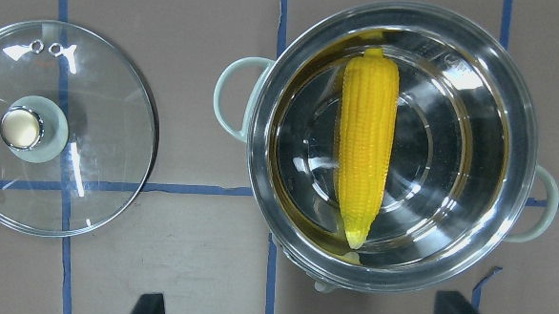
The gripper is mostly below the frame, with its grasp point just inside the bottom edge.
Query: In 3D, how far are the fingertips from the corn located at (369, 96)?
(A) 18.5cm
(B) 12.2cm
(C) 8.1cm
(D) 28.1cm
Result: D
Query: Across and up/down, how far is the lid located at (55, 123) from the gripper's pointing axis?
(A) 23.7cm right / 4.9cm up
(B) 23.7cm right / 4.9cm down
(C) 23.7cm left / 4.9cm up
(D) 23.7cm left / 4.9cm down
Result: C
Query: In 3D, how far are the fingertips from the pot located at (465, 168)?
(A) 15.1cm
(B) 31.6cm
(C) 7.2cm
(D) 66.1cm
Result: B
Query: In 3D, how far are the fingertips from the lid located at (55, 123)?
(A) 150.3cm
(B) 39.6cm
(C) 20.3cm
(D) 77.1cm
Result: B
